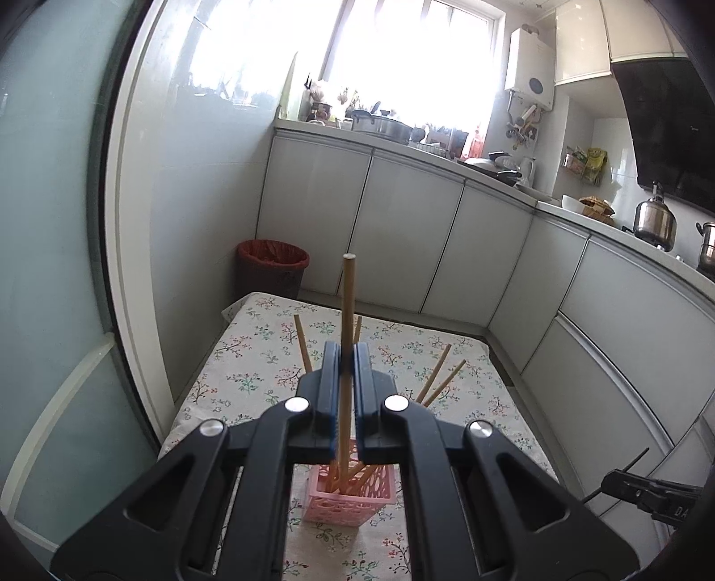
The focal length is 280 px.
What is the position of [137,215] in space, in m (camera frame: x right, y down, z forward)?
(-0.217, -0.069, 0.221)

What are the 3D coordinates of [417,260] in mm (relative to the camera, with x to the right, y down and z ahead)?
(307, -90, 1147)

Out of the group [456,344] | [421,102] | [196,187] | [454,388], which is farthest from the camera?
[421,102]

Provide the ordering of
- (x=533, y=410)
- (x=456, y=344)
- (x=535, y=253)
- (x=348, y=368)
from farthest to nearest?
(x=535, y=253) → (x=533, y=410) → (x=456, y=344) → (x=348, y=368)

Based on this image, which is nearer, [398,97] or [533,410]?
[533,410]

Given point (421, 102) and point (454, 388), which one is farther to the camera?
point (421, 102)

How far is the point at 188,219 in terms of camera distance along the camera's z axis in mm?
541

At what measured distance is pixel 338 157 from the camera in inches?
38.69

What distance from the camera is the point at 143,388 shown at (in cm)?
27.2

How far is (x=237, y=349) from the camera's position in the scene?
0.442 metres

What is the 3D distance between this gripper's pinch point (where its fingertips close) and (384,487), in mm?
178

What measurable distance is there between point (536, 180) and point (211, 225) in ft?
5.854

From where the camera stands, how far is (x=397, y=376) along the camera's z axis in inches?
19.13

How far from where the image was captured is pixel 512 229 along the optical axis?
107.7 centimetres

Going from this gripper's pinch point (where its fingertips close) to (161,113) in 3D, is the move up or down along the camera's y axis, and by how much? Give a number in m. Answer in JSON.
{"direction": "up", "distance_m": 0.211}

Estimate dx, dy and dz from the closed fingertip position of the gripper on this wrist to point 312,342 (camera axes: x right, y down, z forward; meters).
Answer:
(-0.062, 0.081, 0.386)

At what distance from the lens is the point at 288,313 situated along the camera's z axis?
1.895ft

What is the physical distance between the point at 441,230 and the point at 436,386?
77.4 centimetres

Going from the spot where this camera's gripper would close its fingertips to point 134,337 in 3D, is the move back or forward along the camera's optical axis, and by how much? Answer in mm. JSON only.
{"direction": "forward", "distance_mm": 121}

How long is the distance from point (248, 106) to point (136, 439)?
32.61 inches

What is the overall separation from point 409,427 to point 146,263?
324 millimetres

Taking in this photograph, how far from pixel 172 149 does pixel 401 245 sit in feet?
3.022

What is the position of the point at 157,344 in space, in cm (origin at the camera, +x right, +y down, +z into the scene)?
(-26.2, 8.8, 31.4)

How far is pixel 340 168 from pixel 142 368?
3.102 ft

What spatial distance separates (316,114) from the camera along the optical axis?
51.10 inches

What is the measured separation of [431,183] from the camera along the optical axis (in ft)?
3.331
